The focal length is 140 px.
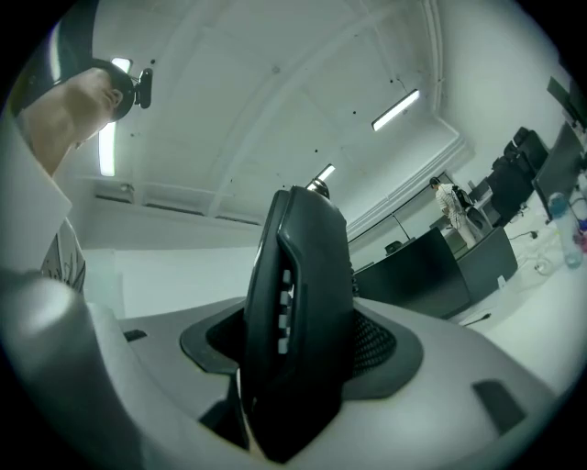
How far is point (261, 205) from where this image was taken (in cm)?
357.0

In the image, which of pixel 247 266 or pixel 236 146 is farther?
pixel 247 266

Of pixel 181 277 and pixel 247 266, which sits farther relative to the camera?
pixel 247 266

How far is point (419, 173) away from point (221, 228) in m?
4.66

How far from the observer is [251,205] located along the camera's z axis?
3.41 m

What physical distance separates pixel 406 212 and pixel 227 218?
4.57m

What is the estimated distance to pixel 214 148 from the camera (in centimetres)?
183.5

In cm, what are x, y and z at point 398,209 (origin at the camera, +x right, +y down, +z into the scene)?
(268.4, -58.4, 313.1)

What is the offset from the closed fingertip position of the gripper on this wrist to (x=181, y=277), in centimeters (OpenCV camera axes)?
(-183.0, 67.7, 167.6)

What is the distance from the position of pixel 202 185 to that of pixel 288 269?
3.00 m

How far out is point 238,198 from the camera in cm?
303.4

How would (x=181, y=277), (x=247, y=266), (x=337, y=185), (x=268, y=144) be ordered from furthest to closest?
(x=337, y=185), (x=247, y=266), (x=268, y=144), (x=181, y=277)

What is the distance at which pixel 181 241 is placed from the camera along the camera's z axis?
214.5 centimetres

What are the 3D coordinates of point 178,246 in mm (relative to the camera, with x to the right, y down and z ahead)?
(-2134, 263, 2064)

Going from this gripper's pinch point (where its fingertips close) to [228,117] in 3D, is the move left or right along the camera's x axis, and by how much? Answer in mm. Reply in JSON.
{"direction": "left", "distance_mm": 962}

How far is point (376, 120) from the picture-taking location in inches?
69.64

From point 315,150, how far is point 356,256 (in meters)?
3.05

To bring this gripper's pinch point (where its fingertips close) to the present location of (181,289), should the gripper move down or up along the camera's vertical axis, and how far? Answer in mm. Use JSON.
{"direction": "down", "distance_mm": 832}

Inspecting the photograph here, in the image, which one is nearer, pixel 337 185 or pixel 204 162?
pixel 204 162

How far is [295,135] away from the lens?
2222 millimetres

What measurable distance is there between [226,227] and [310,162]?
8.088ft

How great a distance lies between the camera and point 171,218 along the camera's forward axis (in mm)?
2244

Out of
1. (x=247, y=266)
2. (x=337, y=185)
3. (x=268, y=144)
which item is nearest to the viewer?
(x=268, y=144)

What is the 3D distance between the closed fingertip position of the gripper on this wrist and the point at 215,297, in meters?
2.50

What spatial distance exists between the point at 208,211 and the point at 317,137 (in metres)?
2.77

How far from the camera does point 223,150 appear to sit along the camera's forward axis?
6.357 ft

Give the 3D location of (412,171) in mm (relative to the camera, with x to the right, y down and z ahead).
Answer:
(2712, -1421, 2521)
